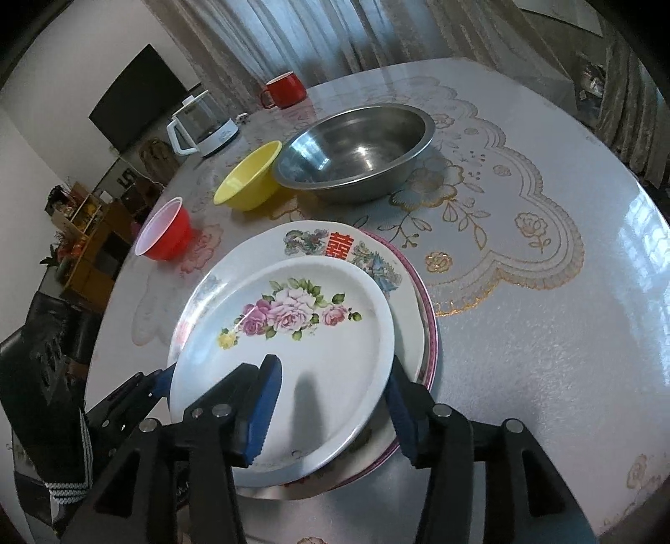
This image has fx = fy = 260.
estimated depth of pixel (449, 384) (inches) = 5
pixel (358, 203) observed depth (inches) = 10
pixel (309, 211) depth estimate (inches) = 10
